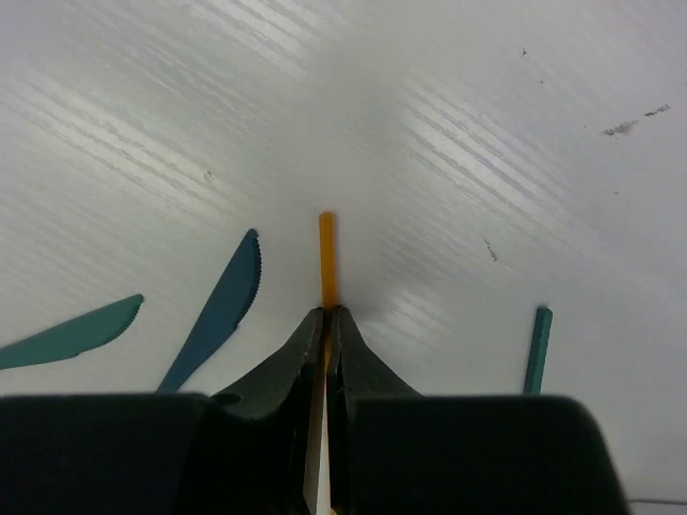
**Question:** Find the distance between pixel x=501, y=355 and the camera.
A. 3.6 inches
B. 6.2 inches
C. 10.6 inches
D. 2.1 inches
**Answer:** B.

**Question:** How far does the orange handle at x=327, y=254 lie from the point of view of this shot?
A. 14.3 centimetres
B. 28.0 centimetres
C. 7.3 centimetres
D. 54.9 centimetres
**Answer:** A.

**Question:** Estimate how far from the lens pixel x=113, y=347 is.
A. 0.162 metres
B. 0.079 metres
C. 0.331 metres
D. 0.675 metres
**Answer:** A.

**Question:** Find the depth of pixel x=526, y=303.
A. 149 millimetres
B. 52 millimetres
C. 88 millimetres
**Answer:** A.

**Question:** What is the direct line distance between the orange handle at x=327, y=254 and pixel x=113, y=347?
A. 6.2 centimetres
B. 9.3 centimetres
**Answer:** B.

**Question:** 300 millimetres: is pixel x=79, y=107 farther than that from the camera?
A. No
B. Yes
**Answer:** A.

